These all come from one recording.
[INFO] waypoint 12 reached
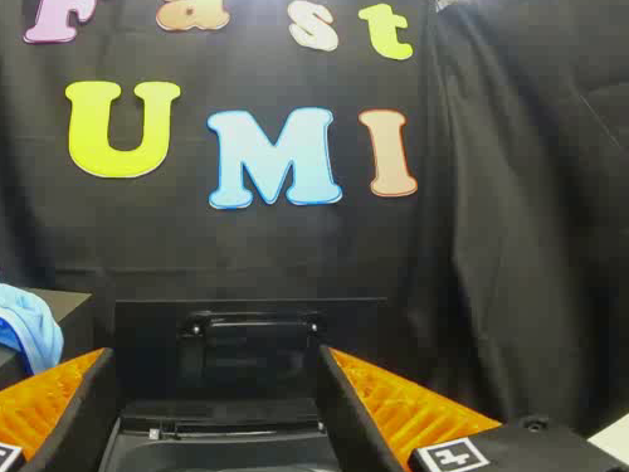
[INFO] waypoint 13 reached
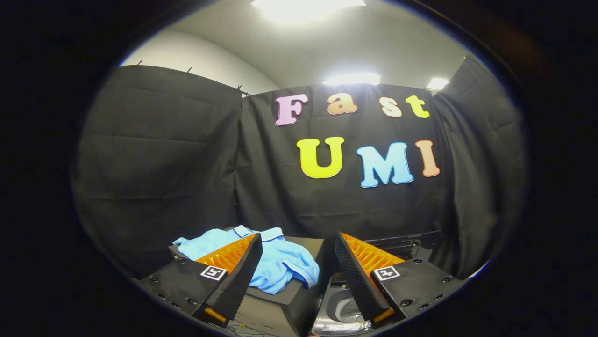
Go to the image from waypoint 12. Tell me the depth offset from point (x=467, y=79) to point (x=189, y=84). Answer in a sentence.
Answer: My estimate is -21.1 centimeters.
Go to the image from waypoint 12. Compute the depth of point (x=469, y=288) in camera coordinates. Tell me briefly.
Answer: 107.8 centimeters.
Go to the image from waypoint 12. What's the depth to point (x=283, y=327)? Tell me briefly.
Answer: Depth: 51.4 centimeters.
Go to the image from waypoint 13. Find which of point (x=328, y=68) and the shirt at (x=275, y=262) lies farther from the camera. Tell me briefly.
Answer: Point (x=328, y=68).
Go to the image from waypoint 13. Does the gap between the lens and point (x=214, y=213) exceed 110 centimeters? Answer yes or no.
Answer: No
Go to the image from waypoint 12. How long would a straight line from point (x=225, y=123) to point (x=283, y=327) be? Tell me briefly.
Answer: Roughly 75.2 centimeters in a straight line.
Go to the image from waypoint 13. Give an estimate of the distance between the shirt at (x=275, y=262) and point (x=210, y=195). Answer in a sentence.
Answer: The distance is about 78.5 centimeters.
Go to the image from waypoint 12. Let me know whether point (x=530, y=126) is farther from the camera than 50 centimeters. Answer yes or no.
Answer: Yes
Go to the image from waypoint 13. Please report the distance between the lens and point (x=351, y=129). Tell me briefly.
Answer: Around 100.9 centimeters.
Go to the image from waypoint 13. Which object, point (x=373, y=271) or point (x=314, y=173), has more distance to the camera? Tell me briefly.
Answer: Point (x=314, y=173).
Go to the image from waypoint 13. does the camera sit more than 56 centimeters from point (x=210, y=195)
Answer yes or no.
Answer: Yes
